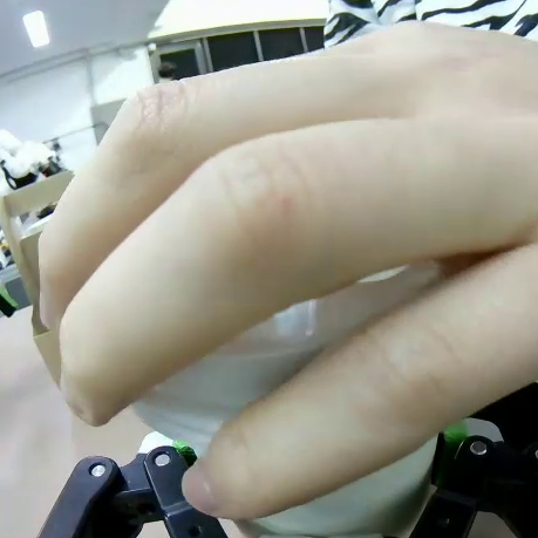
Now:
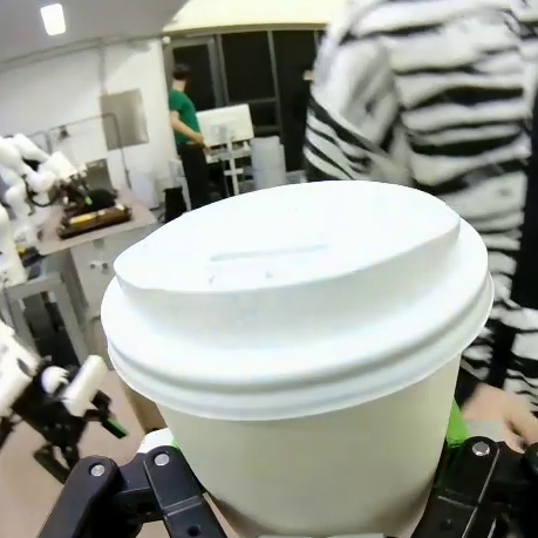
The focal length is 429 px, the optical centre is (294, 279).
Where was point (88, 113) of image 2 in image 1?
[80, 124]
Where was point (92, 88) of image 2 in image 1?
[82, 99]
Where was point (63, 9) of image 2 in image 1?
[45, 17]
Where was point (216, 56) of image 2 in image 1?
[203, 60]
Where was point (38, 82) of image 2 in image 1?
[27, 97]
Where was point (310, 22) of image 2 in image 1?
[295, 19]
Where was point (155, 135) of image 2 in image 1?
hidden
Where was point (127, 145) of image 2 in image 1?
hidden
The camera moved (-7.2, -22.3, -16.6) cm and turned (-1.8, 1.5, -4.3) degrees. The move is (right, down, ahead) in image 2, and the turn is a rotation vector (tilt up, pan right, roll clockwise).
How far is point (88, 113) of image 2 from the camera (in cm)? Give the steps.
Match in image 1: (80, 124)
Lens distortion: too large to triangulate
Depth ≈ 529.5 cm
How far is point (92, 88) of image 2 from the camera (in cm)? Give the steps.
Match in image 1: (82, 99)
Lens distortion: too large to triangulate
Depth ≈ 521.2 cm
